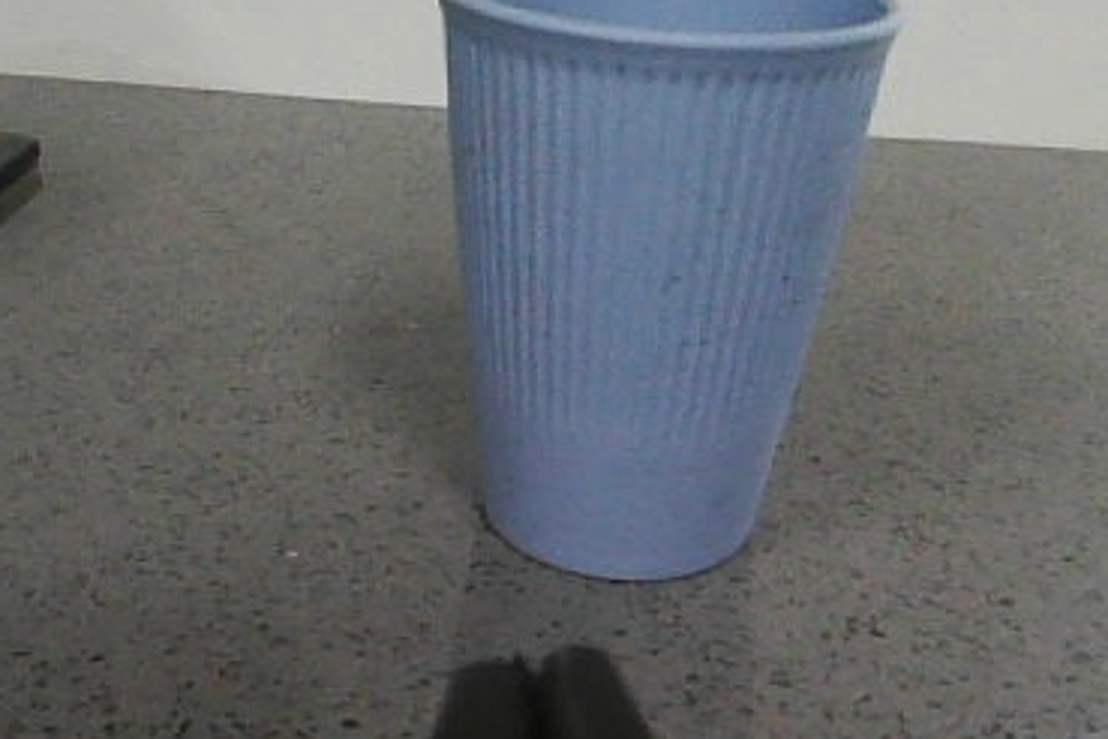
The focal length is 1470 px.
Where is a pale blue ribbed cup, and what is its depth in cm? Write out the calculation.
Position in the image: (662, 262)
Edge pixels: (460, 264), (830, 264)
Apparent size = 830 - 460 = 370 px
True size ≈ 6.6 cm
Depth = focal length * true size / apparent size = 1470 * 6.6 / 370 = 26.2 cm
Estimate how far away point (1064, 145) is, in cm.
56.9
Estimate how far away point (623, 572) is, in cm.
27.8
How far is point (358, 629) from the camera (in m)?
0.261
